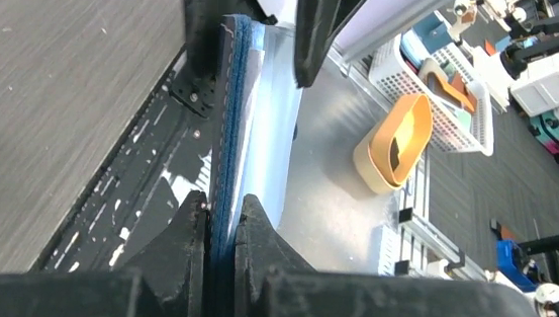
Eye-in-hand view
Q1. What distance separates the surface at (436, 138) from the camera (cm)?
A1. 101.9 centimetres

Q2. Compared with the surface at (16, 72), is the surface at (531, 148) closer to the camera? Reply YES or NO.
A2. NO

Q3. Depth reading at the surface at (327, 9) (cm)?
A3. 15.3 centimetres

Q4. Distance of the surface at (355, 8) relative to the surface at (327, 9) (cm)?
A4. 3.9 centimetres

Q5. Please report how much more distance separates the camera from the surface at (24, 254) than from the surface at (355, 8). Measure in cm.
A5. 21.0 centimetres

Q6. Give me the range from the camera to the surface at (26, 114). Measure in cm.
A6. 44.4 centimetres

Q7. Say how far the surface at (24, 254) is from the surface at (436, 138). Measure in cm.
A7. 86.9 centimetres

